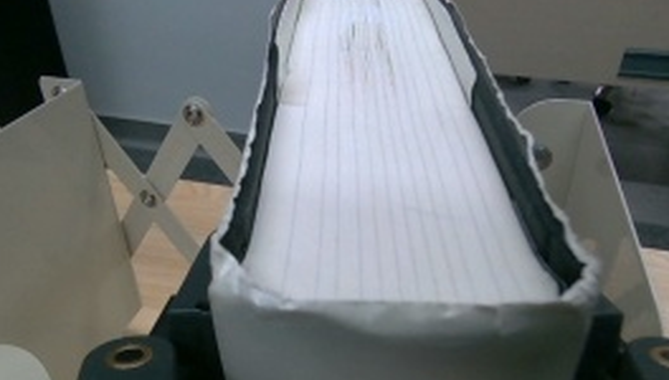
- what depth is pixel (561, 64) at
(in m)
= 1.373
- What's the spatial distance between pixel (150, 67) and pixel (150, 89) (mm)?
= 76
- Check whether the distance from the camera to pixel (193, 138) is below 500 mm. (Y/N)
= Y
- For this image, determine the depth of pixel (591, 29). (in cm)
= 131.1
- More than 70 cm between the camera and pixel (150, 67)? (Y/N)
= Y
